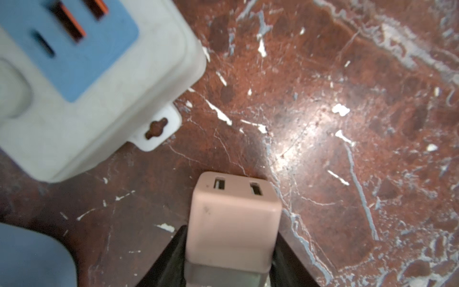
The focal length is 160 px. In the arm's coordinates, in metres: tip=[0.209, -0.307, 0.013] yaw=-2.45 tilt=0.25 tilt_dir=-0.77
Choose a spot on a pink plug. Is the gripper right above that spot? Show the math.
Pink plug: at (233, 218)
Going straight down, the gripper lands at: (227, 235)
Offset right in the image ≈ 0.003 m
Offset up in the image ≈ 0.026 m
Image right, in the arm's axes = (cos(yaw), sin(yaw)) = (cos(-2.45), sin(-2.45)) = (-0.770, -0.638)
Image up, in the arm's axes = (-sin(yaw), cos(yaw)) = (0.638, -0.770)
Move = offset right · image right + offset up · image up = 0.003 · (-0.770, -0.638) + 0.026 · (0.638, -0.770) = (0.014, -0.022) m
Target = tip + move = (0.209, -0.307) + (0.014, -0.022) = (0.223, -0.329) m
Distance to move = √(0.014² + (-0.022)²) = 0.026 m
Lined up (within 0.02 m)? 0.026 ≥ 0.02, so no
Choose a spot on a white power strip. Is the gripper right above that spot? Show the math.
White power strip: at (74, 112)
Going straight down, the gripper lands at: (227, 235)
Offset right in the image ≈ -0.052 m
Offset up in the image ≈ 0.068 m
Image right, in the arm's axes = (cos(yaw), sin(yaw)) = (cos(-2.45), sin(-2.45)) = (-0.770, -0.638)
Image up, in the arm's axes = (-sin(yaw), cos(yaw)) = (0.638, -0.770)
Move = offset right · image right + offset up · image up = -0.052 · (-0.770, -0.638) + 0.068 · (0.638, -0.770) = (0.083, -0.019) m
Target = tip + move = (0.209, -0.307) + (0.083, -0.019) = (0.292, -0.326) m
Distance to move = √(0.083² + (-0.019)²) = 0.085 m
Lined up (within 0.02 m)? 0.085 ≥ 0.02, so no
